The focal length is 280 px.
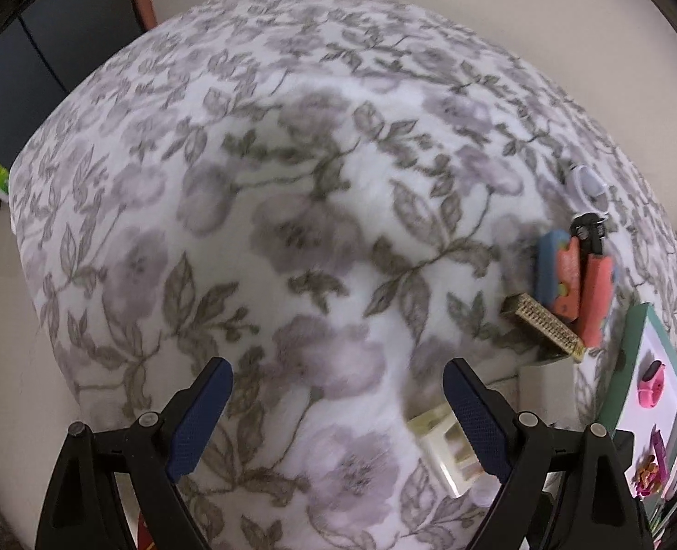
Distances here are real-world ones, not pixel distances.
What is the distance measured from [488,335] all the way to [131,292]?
248mm

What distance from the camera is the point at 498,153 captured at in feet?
0.695

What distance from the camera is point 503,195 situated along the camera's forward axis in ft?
0.650

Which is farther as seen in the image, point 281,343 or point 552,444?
point 281,343

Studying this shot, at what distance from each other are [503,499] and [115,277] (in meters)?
0.245

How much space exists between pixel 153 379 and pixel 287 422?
0.093 metres

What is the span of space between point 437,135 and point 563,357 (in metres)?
0.201

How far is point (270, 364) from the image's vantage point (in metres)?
0.155

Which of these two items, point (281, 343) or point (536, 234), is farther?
point (536, 234)

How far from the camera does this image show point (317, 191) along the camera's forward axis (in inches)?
7.43

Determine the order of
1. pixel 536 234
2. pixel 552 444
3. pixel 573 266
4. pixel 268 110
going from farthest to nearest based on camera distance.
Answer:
pixel 268 110, pixel 536 234, pixel 573 266, pixel 552 444

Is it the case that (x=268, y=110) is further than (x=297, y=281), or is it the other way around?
(x=268, y=110)

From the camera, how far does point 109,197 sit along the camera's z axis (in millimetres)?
184

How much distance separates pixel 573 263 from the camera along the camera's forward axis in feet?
0.529

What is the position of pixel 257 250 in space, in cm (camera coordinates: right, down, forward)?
(-5.2, -1.6, 17.5)

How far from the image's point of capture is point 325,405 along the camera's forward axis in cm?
15.0

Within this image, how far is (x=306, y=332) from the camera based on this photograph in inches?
6.37

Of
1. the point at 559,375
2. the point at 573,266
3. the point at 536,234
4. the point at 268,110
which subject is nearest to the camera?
the point at 559,375

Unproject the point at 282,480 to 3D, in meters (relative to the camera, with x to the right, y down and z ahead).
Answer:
(-0.033, 0.123, 0.135)

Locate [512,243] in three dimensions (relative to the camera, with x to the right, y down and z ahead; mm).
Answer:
(133, -25, 186)

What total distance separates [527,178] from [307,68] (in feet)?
0.789

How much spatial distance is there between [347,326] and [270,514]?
5.27 inches

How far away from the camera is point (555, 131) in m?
0.235
